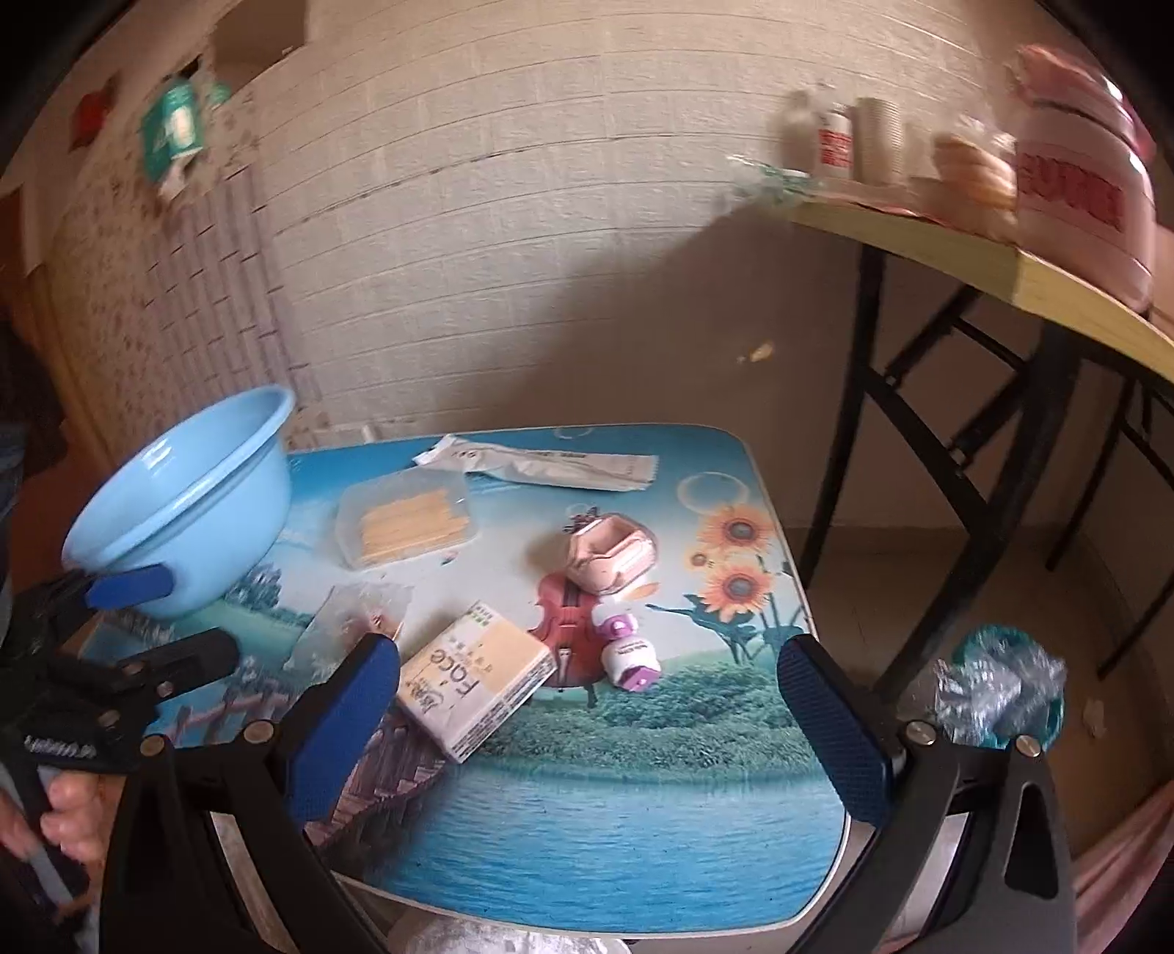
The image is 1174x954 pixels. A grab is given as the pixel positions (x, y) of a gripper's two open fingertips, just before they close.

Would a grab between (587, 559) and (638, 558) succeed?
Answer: No

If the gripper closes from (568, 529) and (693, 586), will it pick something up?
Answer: Yes

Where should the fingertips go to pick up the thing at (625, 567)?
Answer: [[548, 574], [674, 564]]

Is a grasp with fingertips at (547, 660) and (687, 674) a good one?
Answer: No

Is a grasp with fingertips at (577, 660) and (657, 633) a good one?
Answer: Yes

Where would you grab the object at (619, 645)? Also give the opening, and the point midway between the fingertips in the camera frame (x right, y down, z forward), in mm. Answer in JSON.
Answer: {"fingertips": [[582, 680], [670, 644]], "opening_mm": 44, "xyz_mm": [18, 71, 192]}

